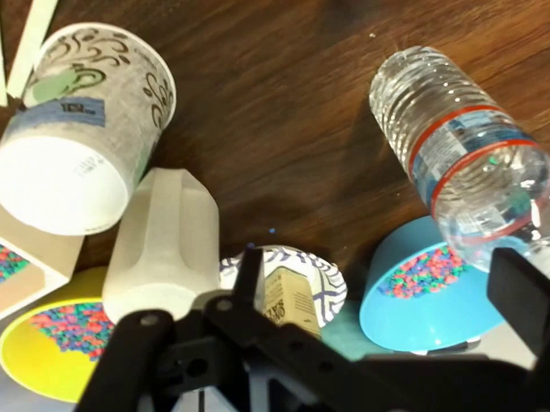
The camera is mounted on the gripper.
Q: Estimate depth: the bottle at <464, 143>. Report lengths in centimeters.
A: 20.7
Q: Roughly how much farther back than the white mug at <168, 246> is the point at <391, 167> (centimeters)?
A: 7.8
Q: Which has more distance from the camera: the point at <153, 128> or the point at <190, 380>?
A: point at <153, 128>
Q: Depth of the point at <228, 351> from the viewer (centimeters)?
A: 10.9
